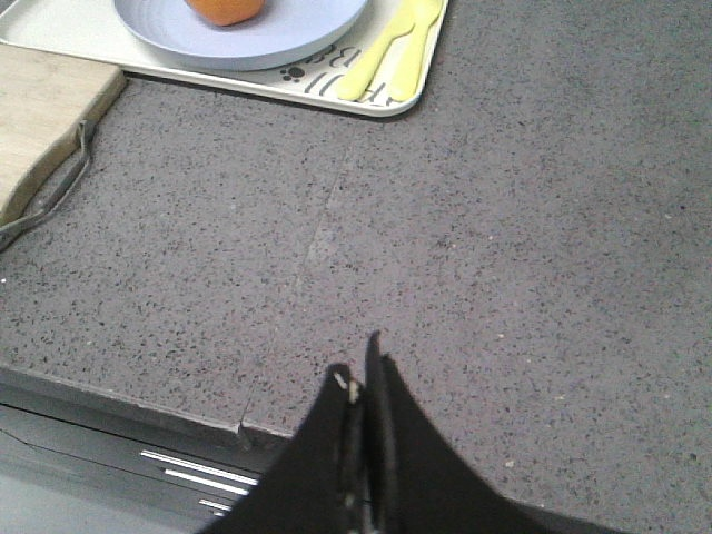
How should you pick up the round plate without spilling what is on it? Grip it firmly by the rim and keep it level while lifting slowly.
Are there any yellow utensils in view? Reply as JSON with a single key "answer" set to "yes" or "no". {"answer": "yes"}
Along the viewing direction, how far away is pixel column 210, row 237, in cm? ~36.1 centimetres
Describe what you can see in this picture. A speckled grey countertop holds a white tray with a pale blue-grey plate, an orange object and yellow utensils, beside a wooden board and a dark metal item, with a black gripper in the foreground.
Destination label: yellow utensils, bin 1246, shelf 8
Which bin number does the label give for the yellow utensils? Bin 1246
